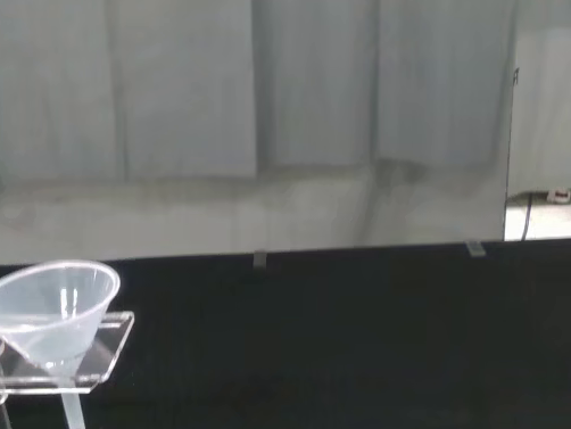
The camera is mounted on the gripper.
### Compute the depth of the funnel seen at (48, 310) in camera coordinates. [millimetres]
483

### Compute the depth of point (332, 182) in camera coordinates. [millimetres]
1336

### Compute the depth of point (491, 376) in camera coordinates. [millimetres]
718

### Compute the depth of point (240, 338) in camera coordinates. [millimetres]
799

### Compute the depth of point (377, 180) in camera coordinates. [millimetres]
1332

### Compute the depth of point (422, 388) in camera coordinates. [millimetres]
703

